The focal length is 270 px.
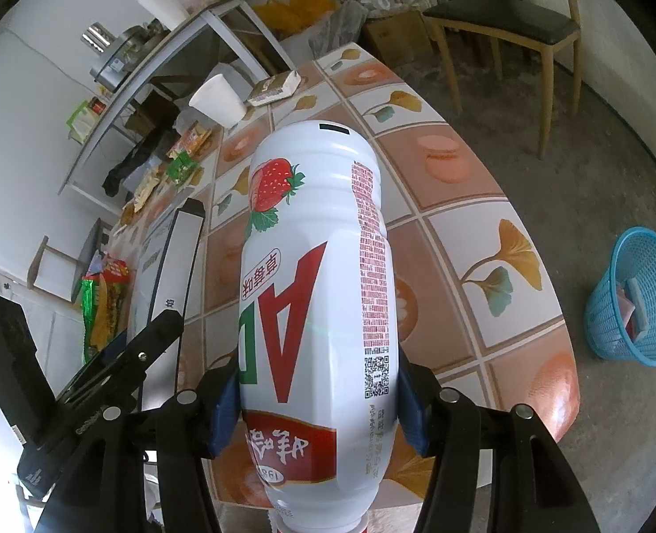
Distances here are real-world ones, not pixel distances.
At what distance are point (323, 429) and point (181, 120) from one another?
4.781ft

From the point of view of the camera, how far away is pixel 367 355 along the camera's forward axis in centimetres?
8.1

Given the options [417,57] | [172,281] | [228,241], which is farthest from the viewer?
[417,57]

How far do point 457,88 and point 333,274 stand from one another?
3.206 feet

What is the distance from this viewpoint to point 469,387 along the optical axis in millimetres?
115

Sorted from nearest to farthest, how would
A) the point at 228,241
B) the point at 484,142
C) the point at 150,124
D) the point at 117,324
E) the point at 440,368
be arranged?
the point at 440,368
the point at 228,241
the point at 117,324
the point at 484,142
the point at 150,124

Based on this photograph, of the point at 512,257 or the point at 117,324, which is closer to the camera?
the point at 512,257

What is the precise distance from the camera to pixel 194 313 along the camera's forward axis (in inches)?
9.35

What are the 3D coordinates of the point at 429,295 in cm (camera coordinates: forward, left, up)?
(14.6, -5.7, -1.6)

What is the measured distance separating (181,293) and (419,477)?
0.604 ft

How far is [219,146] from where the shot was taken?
0.389 meters

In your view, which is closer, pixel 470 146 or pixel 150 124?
pixel 470 146

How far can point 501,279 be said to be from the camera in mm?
135

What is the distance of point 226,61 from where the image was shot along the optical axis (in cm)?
114.1

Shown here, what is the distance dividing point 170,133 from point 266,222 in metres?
1.491

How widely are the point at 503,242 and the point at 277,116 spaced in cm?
32.6

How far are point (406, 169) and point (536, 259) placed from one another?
0.115 meters

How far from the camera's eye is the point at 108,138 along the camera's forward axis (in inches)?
45.93

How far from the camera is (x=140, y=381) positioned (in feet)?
0.371

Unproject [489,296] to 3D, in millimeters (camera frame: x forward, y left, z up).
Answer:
(132, -90, -16)

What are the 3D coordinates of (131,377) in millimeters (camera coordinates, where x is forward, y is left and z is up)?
(108, 104, -58)

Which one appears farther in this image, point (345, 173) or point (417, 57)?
point (417, 57)

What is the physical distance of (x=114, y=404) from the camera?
0.286 ft
